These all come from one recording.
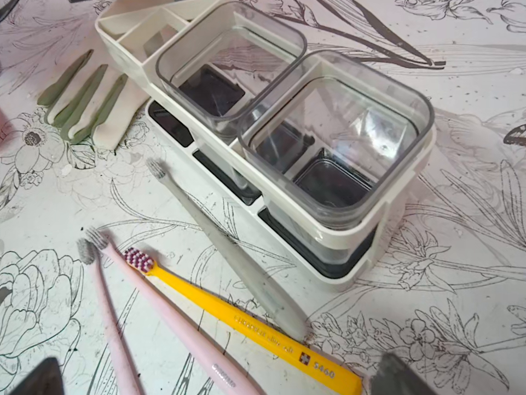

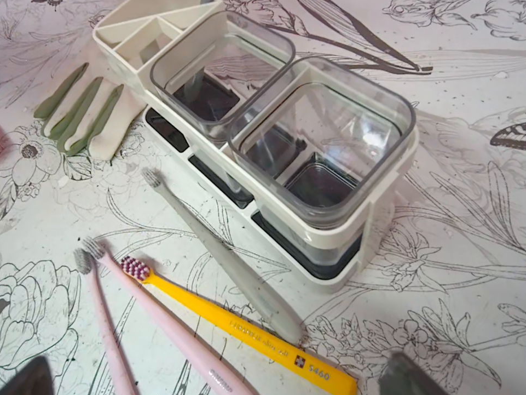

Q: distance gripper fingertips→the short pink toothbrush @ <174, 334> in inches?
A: 6.9 inches.
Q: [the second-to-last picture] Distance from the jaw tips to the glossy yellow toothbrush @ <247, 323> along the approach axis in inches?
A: 4.5 inches.
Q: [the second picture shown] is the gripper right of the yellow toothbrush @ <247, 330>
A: No.
